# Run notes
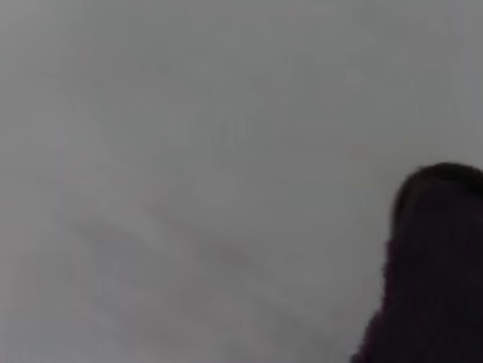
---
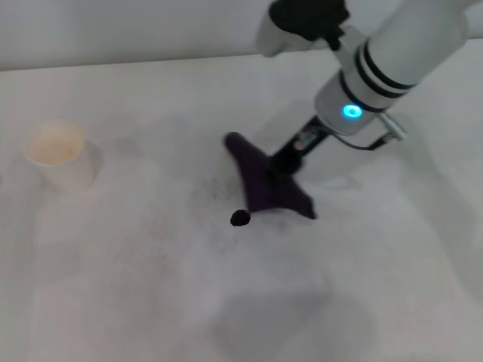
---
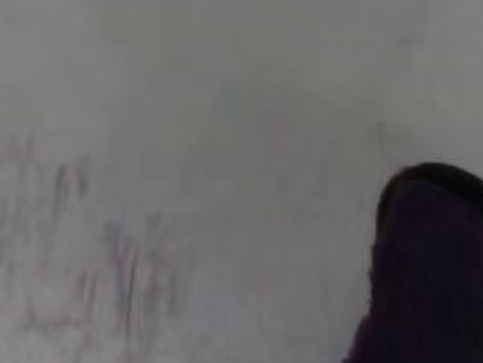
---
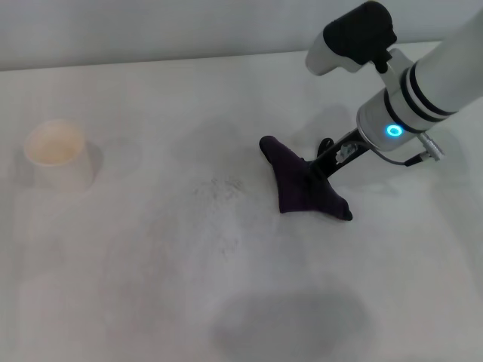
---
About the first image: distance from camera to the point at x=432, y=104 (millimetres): 281
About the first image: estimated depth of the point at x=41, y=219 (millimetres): 280
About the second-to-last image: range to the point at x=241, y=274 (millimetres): 246
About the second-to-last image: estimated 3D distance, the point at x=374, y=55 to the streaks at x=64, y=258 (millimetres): 88
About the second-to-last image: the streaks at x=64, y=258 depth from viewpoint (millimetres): 250
